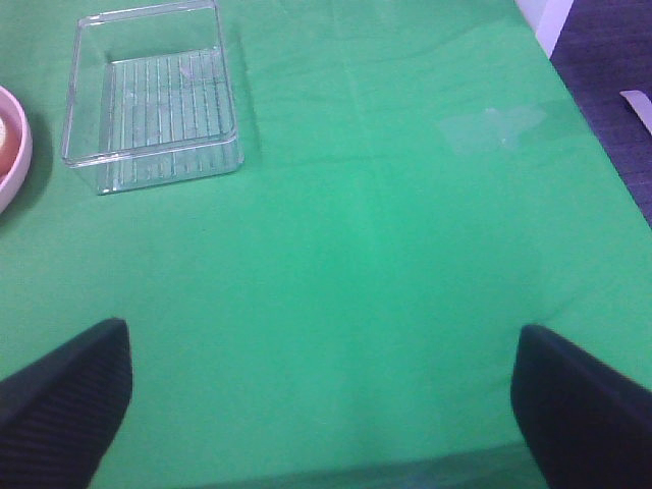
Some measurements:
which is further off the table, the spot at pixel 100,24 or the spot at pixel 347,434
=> spot at pixel 100,24
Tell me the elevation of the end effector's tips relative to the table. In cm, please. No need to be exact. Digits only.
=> 21
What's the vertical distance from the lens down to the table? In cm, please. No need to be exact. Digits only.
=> 33
